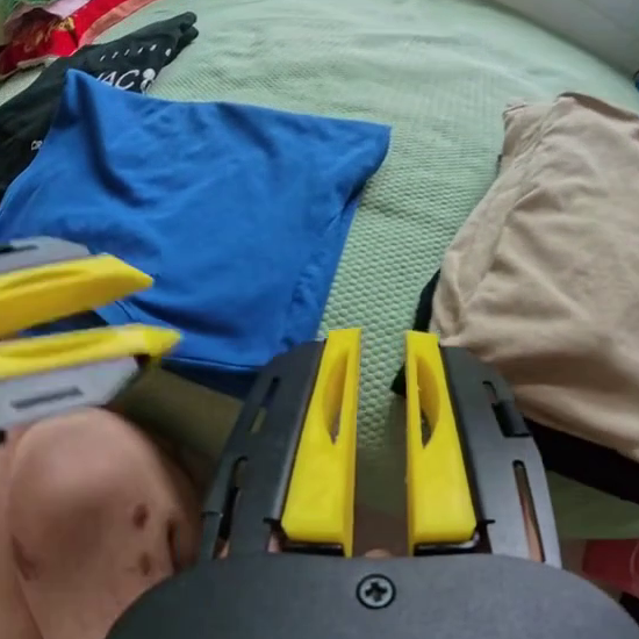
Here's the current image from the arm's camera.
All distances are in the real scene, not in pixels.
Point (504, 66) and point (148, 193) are 29 inches apart.
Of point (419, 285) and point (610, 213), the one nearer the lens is point (610, 213).
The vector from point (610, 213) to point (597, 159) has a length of 3 inches.
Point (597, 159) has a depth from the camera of 8 inches.
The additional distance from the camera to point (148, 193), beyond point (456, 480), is 10 inches.
